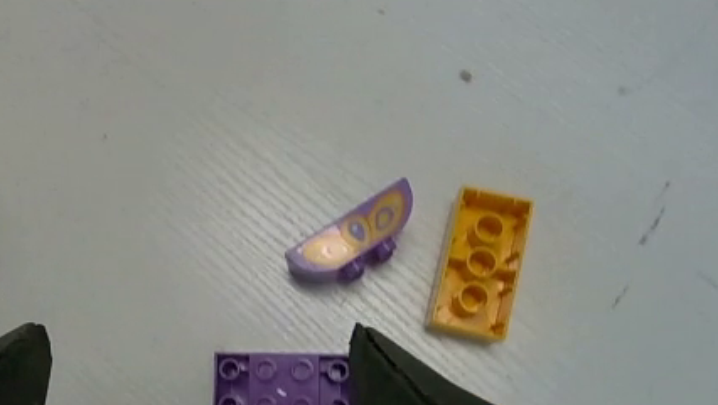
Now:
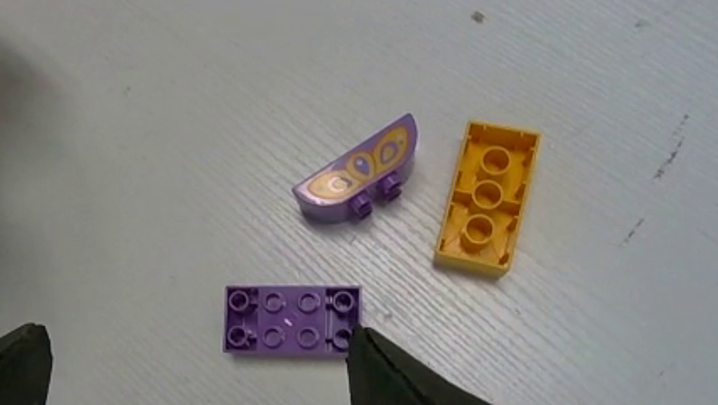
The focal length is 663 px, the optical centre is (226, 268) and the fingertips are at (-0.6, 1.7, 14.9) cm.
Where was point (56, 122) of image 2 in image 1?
[22, 166]
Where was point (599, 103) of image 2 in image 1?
[585, 169]
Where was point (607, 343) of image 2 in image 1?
out of view
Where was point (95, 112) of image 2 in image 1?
[67, 158]
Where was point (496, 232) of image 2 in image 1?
[489, 299]
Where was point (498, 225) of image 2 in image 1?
[491, 292]
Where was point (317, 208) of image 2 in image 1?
[311, 274]
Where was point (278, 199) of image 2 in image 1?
[267, 259]
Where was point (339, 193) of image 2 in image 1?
[334, 259]
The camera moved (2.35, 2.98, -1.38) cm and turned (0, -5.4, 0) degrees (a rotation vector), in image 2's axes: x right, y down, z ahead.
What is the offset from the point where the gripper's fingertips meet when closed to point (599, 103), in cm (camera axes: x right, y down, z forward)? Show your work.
Same point in image 1: (585, 169)
Lens distortion: small
Corrected for the turn = (585, 169) rotated by (0, 5.4, 0) degrees = (670, 163)
Disparity in x = 670 − 599 = 71 px
Pixels from centre = 670 − 226 = 444 px
Depth = (focal length × move right − pixels from centre × move ahead) / disparity = (663 × 2.35 − 444 × (-1.38)) / 71 = (1558.05 − (-612.72)) / 71 = 2170.77 / 71 = 30.6 cm
Right of the camera ≈ 17.4 cm
Down from the camera ≈ -7.7 cm
Offset = (right, down, depth) − fingertips = (17.4, -7.7, 30.6) − (-0.6, 1.7, 14.9) = (18.0, -9.4, 15.7) cm
Between the fingers? no
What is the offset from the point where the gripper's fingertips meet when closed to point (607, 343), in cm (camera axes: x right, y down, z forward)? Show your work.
Same point in image 1: out of view, so can't triangulate
Depth ≈ 28.7 cm
Right of the camera ≈ 16.7 cm
Down from the camera ≈ 3.3 cm
Offset = (right, down, depth) − fingertips = (16.7, 3.3, 28.7) − (-0.6, 1.7, 14.9) = (17.3, 1.6, 13.8) cm
Between the fingers? no
